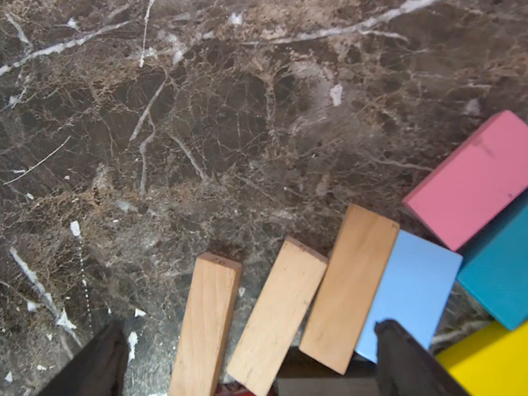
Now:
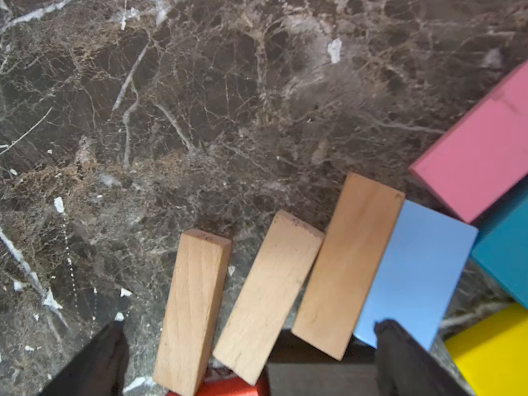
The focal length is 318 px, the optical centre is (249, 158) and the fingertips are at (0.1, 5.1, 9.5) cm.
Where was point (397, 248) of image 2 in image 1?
[393, 272]
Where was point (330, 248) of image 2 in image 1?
[334, 272]
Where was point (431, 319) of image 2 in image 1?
[424, 335]
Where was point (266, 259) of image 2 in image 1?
[276, 282]
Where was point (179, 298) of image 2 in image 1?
[193, 318]
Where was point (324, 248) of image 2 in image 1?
[329, 271]
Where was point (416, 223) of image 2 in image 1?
[410, 249]
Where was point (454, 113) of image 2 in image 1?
[441, 153]
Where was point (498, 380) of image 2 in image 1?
[481, 389]
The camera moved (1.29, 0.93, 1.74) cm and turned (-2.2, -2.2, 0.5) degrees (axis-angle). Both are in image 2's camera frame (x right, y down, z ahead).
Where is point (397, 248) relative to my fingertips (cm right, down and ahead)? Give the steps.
Same point in image 1: (393, 272)
Lens distortion: small, but non-square pixels can throw off triangulation
Estimated depth: about 13.7 cm
Right of the camera: about 6.4 cm
Down from the camera: about 3.6 cm
Offset = (right, down, depth) - fingertips = (6.4, 3.6, 13.7) - (0.1, 5.1, 9.5) = (6.3, -1.5, 4.2) cm
Between the fingers? no
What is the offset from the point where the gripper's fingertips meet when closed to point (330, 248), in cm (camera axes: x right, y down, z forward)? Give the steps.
Same point in image 1: (334, 272)
Lens distortion: small
With the camera's turn undone = (334, 272) rotated by (2.2, 2.2, -0.5) degrees = (347, 259)
Parallax in x = 347 - 330 = 17 px
Pixels from centre = 347 - 249 = 98 px
Depth = (focal length * move right - pixels from centre * move ahead) / parallax = (318 * 1.29 - 98 * 1.74) / 17 = (410.22 - 170.52) / 17 = 239.7 / 17 = 14.1 cm
Right of the camera: about 3.6 cm
Down from the camera: about 3.8 cm
Offset = (right, down, depth) - fingertips = (3.6, 3.8, 14.1) - (0.1, 5.1, 9.5) = (3.5, -1.3, 4.6) cm
Between the fingers? no
